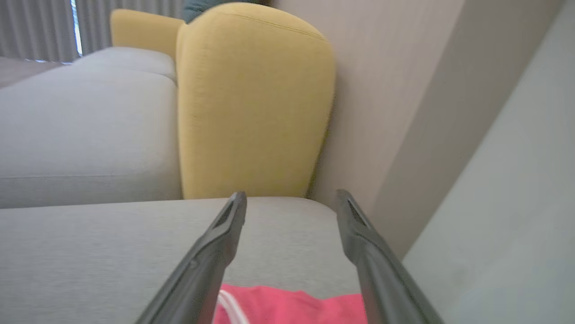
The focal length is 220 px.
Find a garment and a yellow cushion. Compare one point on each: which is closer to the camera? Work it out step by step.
Garment: at (260, 304), depth ≈ 19.5 cm
Yellow cushion: at (256, 64), depth ≈ 36.6 cm
Comparison: 19.5 < 36.6
Closer: garment
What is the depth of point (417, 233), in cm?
55.6
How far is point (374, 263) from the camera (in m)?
0.07
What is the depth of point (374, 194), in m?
0.42
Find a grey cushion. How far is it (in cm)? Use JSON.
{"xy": [90, 257], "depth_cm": 22.9}
